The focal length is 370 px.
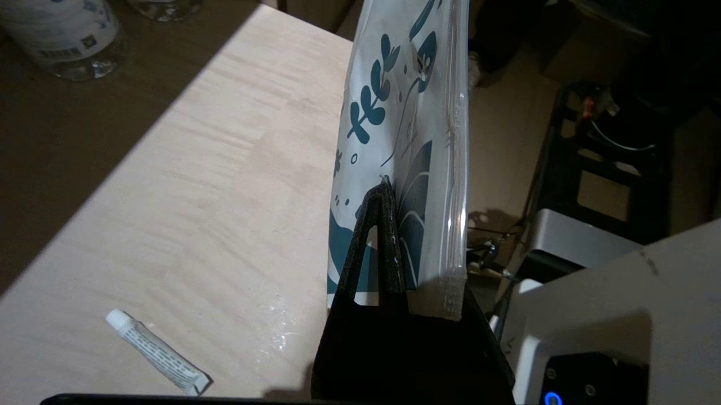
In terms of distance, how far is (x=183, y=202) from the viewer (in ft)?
0.851

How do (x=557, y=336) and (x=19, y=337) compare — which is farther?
(x=557, y=336)

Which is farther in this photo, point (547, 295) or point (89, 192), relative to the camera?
point (547, 295)

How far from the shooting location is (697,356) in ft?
0.491

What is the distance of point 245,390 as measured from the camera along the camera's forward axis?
0.218 metres

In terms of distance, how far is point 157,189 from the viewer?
0.856ft

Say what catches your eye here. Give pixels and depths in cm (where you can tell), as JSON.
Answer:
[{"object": "small white tube", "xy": [157, 360], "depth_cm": 20.9}, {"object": "bag", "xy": [393, 112]}]

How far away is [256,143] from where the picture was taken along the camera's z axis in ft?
0.936

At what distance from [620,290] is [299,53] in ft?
0.988

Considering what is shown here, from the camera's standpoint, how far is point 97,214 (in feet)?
0.817

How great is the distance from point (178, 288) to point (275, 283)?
0.062m

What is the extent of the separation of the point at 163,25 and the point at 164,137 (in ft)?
0.392

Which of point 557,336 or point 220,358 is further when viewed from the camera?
point 557,336

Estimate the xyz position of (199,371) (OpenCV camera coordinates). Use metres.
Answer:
(-0.094, 0.095, 0.212)

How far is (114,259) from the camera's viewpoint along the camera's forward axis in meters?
0.238

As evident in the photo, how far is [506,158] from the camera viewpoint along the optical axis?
4.062 feet

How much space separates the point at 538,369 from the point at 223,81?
358mm

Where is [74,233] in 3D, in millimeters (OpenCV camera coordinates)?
(-191, 16, 242)
